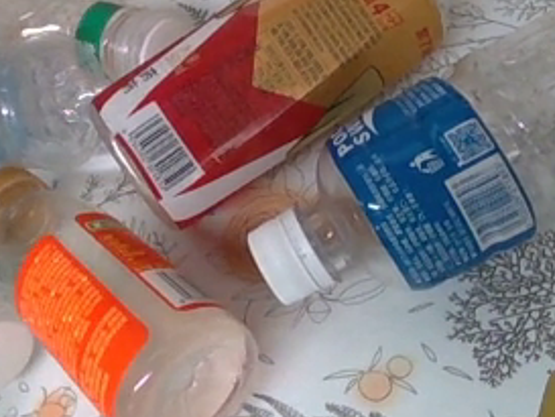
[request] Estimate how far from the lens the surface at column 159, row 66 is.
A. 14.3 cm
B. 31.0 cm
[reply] B.
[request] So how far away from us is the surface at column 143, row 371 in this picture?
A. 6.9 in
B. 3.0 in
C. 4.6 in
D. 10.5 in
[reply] D.
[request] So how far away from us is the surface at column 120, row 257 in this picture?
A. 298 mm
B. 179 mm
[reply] A.
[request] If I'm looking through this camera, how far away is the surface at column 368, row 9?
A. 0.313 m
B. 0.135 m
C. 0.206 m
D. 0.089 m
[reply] A.
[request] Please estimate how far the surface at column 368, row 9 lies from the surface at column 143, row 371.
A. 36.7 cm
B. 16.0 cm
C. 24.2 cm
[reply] B.
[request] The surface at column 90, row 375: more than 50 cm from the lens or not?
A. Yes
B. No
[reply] B.
